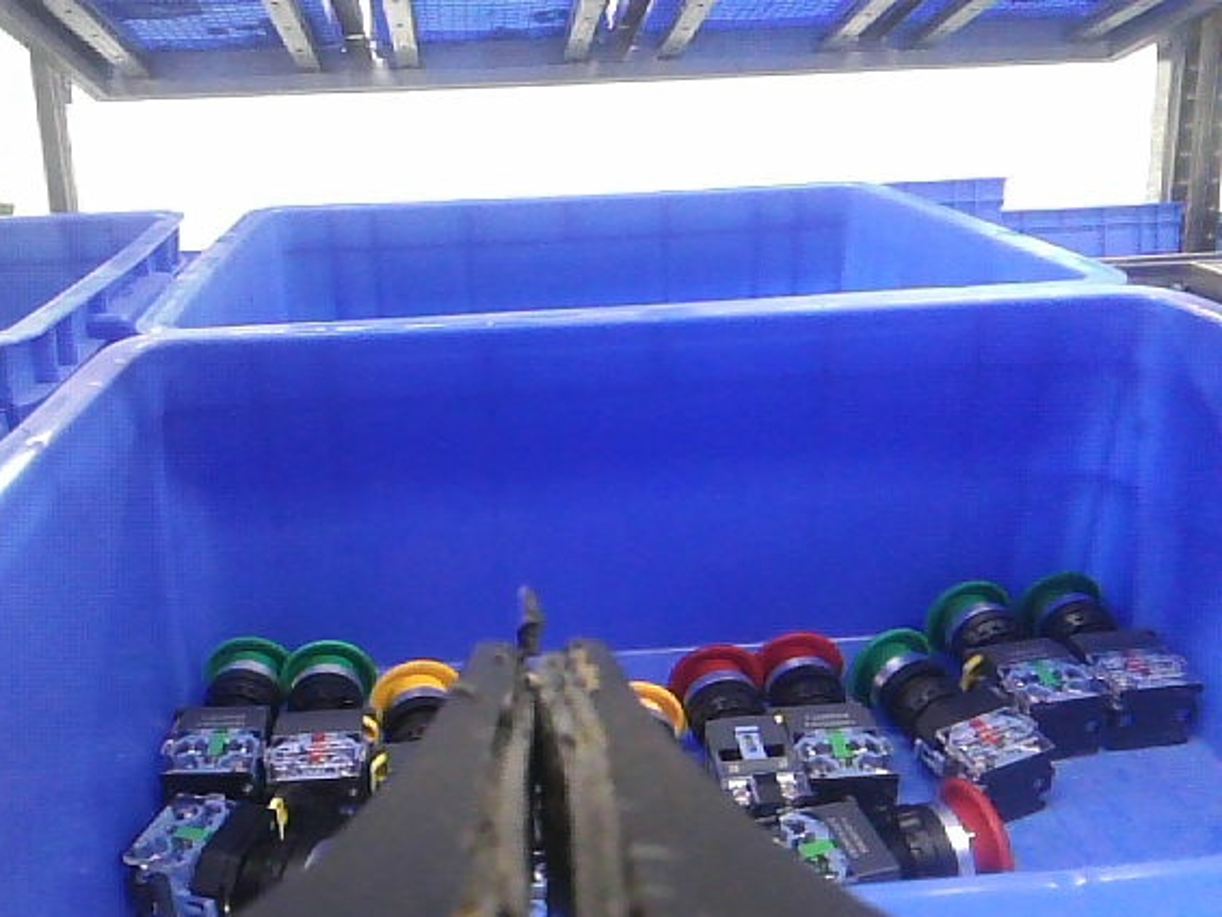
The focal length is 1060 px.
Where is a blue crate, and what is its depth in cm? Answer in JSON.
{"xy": [533, 254], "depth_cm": 73.5}
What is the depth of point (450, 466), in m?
0.438
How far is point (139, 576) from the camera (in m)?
0.381
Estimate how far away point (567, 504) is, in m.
0.449
